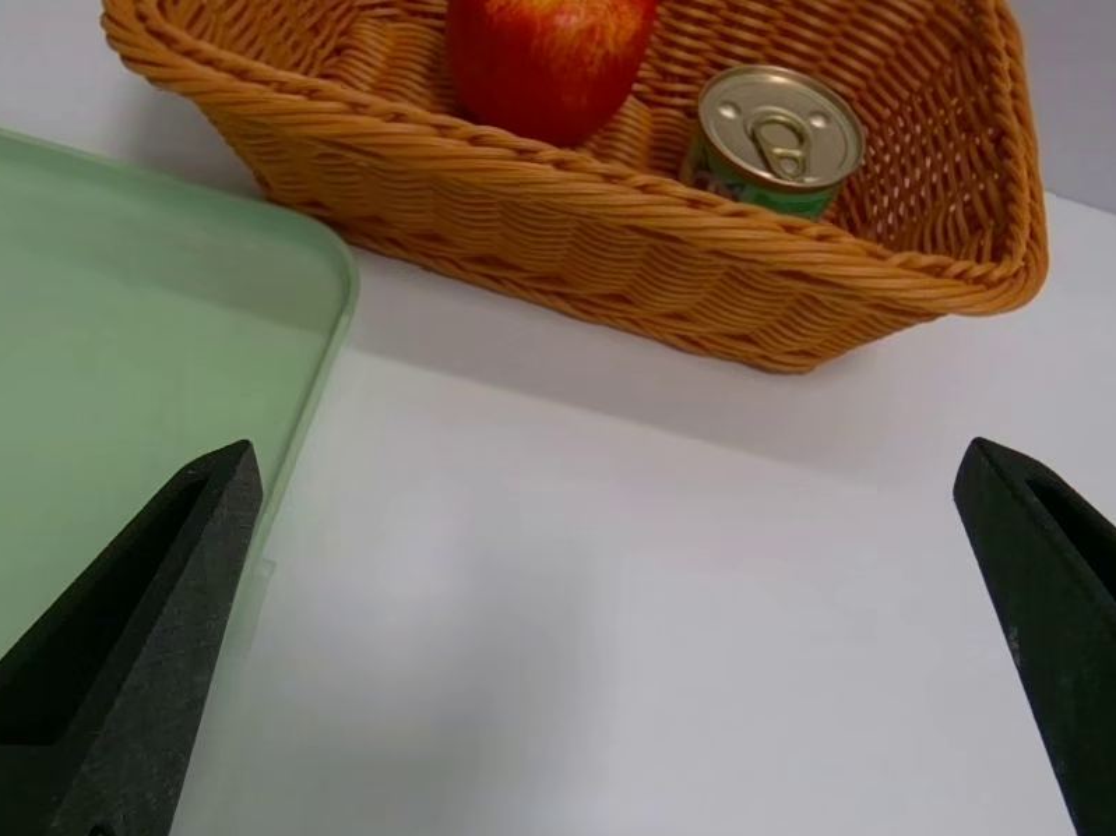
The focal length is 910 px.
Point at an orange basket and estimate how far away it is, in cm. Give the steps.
Pixel: (578, 263)
Edge pixels: (261, 186), (1039, 186)
Apparent span = 1039 - 261 = 778 px
True span: about 26.2 cm
Distance = focal length * true span / apparent span = 910 * 26.2 / 778 = 30.6 cm
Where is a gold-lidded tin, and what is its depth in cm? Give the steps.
Pixel: (777, 148)
Edge pixels: (698, 117), (860, 161)
Apparent span = sqrt((860 - 698)^2 + (161 - 117)^2) = 168 px
True span: about 6.4 cm
Distance = focal length * true span / apparent span = 910 * 6.4 / 168 = 34.7 cm
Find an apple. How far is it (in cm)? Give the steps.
Pixel: (541, 53)
Edge pixels: (451, 73), (636, 73)
Apparent span = 636 - 451 = 185 px
True span: about 7.0 cm
Distance = focal length * true span / apparent span = 910 * 7.0 / 185 = 34.4 cm
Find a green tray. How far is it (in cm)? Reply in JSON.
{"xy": [25, 318], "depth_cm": 29.9}
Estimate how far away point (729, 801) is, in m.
0.266
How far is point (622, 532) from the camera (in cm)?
30.5
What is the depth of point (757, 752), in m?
0.275
